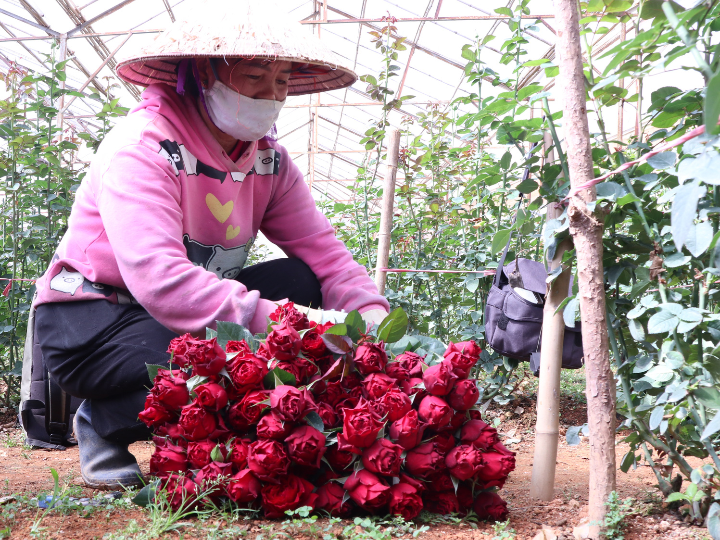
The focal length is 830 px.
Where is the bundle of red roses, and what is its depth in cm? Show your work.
Location: (324, 422)
Edge pixels: (148, 402), (511, 454)
Span in the image = sqrt((511 - 148)^2 + (454 - 402)^2) = 367 px
Physical span: about 56.1 cm
Distance from the camera = focal length * physical span / span in the image = 830 * 56.1 / 367 = 126.9 cm
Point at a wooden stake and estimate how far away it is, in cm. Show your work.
Location: (550, 381)
Edge pixels: (541, 499), (556, 210)
Span in the image = sqrt((556 - 541)^2 + (499 - 210)^2) = 289 px
Physical span: about 47.6 cm
Distance from the camera = focal length * physical span / span in the image = 830 * 47.6 / 289 = 136.7 cm
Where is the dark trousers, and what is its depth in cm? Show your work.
Location: (133, 343)
Edge pixels: (56, 378), (312, 272)
Span in the image = sqrt((312 - 56)^2 + (378 - 272)^2) = 277 px
Physical span: about 51.3 cm
Distance from the camera = focal length * physical span / span in the image = 830 * 51.3 / 277 = 153.7 cm
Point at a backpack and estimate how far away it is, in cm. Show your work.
Location: (43, 400)
Edge pixels: (30, 308), (55, 449)
Span in the image = sqrt((55 - 30)^2 + (449 - 308)^2) = 143 px
Physical span: about 30.6 cm
Distance from the camera = focal length * physical span / span in the image = 830 * 30.6 / 143 = 177.6 cm
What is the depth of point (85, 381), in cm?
154.5
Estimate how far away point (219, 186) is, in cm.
161.6
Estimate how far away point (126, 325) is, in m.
1.55
